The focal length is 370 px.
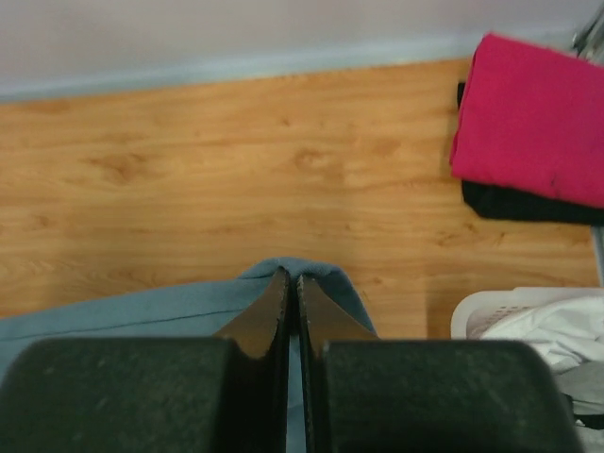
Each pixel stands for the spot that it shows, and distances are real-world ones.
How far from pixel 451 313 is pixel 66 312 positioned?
41.7cm

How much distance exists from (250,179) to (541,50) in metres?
0.42

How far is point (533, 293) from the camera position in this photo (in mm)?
352

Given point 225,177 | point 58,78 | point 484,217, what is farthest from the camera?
point 58,78

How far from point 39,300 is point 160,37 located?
0.46 metres

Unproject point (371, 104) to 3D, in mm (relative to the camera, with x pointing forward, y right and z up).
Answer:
(553, 112, 183)

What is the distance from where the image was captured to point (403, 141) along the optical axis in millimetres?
528

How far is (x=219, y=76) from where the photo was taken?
0.62 meters

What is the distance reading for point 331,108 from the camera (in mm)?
564

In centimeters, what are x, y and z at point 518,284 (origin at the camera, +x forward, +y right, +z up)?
(45.0, 27.5, -7.4)

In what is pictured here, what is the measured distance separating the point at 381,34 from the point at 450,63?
113 millimetres

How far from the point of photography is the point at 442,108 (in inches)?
20.86

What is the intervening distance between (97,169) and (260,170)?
0.29 meters

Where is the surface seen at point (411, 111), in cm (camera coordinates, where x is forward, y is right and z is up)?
(53.7, 16.8, 16.7)

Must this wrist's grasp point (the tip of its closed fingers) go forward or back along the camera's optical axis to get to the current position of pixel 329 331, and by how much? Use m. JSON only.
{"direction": "back", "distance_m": 0.068}

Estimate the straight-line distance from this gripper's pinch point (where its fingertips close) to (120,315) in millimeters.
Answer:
99

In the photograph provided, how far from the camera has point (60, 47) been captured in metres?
0.60

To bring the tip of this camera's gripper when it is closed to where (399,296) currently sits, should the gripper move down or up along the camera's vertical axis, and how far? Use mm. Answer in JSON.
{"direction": "down", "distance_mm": 73}

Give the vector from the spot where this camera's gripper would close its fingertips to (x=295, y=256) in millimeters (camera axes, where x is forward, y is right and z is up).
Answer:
(365, -2, -24)

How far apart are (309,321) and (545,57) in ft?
1.73

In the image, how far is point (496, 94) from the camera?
45.2cm

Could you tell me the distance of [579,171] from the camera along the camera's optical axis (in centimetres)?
39.8

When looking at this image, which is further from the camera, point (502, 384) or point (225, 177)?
point (225, 177)

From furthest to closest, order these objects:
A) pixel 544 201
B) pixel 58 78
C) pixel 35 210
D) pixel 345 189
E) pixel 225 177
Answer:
pixel 58 78
pixel 35 210
pixel 225 177
pixel 345 189
pixel 544 201

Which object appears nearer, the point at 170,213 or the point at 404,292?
the point at 404,292

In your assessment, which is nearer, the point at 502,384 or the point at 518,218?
the point at 502,384

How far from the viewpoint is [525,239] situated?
18.19 inches
